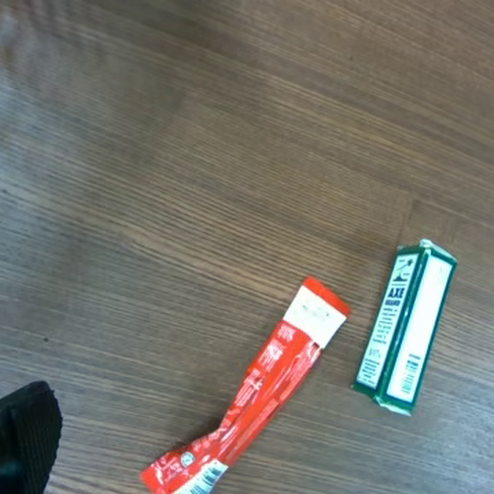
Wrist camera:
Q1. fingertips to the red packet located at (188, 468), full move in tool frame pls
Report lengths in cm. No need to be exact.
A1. 5 cm left, 14 cm down and 9 cm forward, relative to the hand.

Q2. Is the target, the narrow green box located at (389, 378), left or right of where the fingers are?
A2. That's right.

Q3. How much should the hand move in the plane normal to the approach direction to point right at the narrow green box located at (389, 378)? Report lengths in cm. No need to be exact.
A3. The alignment correction needed for the narrow green box located at (389, 378) in the gripper's own frame is 6 cm right and 10 cm down.

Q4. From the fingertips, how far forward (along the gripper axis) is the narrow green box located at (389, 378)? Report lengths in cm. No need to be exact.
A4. The narrow green box located at (389, 378): 12 cm.

